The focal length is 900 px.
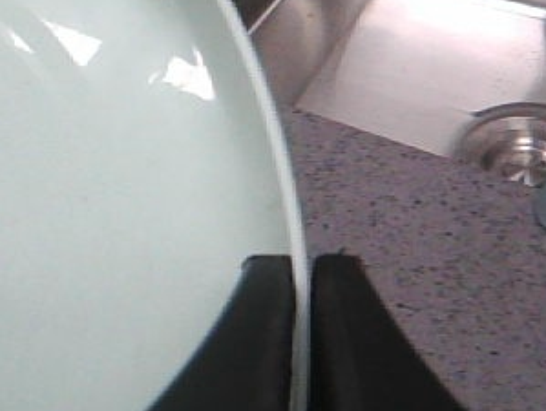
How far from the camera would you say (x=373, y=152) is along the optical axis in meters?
0.413

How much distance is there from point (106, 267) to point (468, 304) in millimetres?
222

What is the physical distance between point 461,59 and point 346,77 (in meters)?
0.095

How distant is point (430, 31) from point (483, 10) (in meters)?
0.050

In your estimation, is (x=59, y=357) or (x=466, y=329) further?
(x=466, y=329)

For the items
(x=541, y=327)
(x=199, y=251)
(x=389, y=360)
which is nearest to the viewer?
(x=389, y=360)

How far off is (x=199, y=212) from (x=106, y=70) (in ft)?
0.105

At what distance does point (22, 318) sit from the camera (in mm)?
167

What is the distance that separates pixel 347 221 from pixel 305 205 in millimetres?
22

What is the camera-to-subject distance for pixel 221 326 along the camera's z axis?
0.098 metres

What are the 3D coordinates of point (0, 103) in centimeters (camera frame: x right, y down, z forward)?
(-5.1, -1.9, 17.0)

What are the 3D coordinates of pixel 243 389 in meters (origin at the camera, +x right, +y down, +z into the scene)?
(-0.003, 0.017, 0.086)

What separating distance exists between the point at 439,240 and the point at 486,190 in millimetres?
33

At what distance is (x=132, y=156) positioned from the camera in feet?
0.534

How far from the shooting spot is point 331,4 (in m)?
0.792

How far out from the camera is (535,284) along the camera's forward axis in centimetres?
35.8

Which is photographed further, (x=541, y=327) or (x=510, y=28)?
(x=510, y=28)

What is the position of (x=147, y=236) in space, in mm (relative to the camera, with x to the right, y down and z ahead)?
(-22, 5, 161)

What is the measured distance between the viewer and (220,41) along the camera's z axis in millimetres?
154

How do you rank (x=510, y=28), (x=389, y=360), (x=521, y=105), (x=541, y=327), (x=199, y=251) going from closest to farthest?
(x=389, y=360) < (x=199, y=251) < (x=541, y=327) < (x=521, y=105) < (x=510, y=28)

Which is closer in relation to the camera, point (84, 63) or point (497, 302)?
point (84, 63)

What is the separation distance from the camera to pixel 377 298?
0.105 metres

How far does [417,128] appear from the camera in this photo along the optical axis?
0.691 meters
